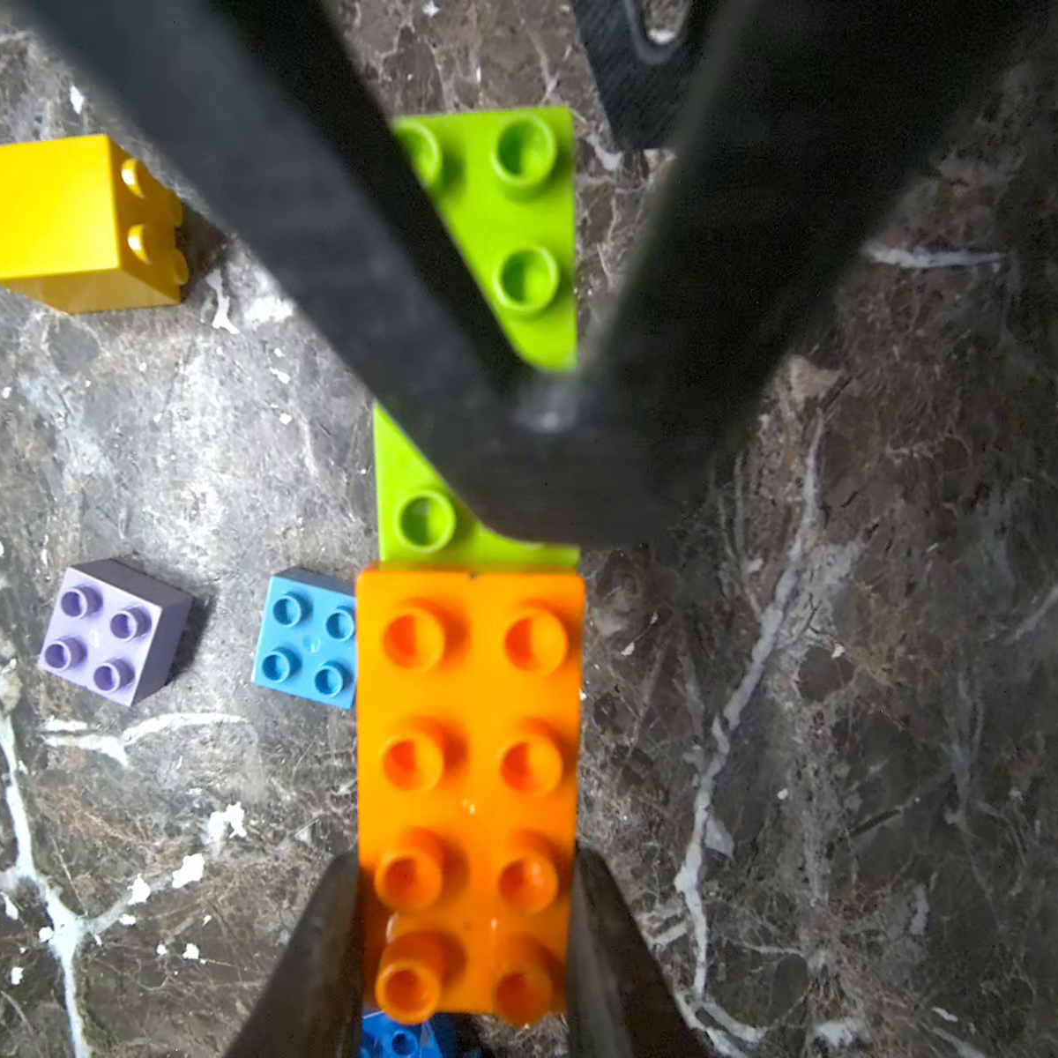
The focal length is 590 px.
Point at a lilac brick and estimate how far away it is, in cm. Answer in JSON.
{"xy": [119, 614], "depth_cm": 17.8}
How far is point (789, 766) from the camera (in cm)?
19.1
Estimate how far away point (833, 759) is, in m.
0.190
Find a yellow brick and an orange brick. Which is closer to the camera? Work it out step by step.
Yellow brick: at (78, 218), depth ≈ 15.7 cm
Orange brick: at (465, 641), depth ≈ 8.2 cm
Depths: 8.2 < 15.7
Closer to the camera: orange brick
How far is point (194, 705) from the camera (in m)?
0.202
